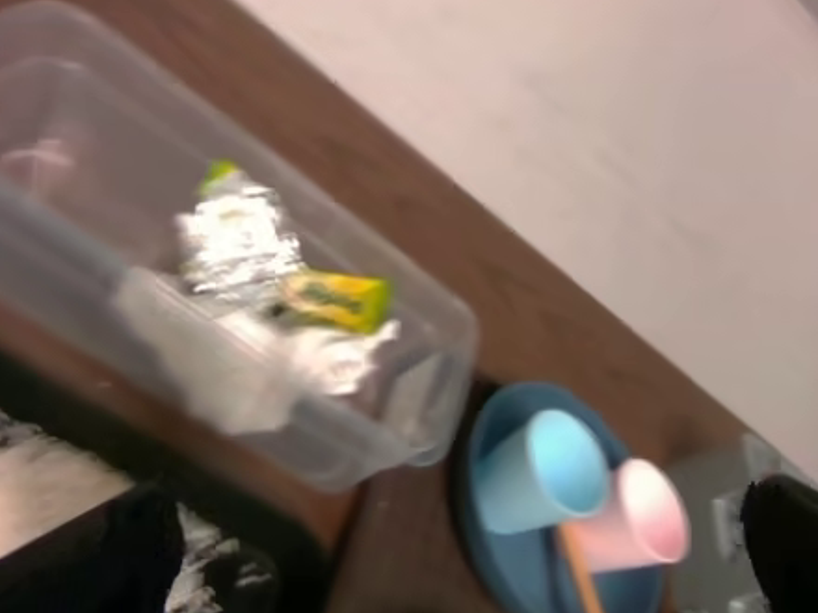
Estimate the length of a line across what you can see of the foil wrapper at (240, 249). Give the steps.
Actual size ≈ 7.2 cm
Endpoints: (195, 207), (278, 284)
Apparent size = √((278 - 195)² + (284 - 207)²) = 113 px
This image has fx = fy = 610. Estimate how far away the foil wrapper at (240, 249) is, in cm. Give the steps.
Depth = focal length · actual size / apparent size = 610 · 7.2 / 113 = 38.9 cm
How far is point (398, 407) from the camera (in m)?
0.41
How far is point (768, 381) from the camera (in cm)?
78.7
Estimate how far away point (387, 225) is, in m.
0.56
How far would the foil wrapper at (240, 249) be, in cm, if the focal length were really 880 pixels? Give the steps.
Depth = focal length · actual size / apparent size = 880 · 7.2 / 113 = 56.1 cm
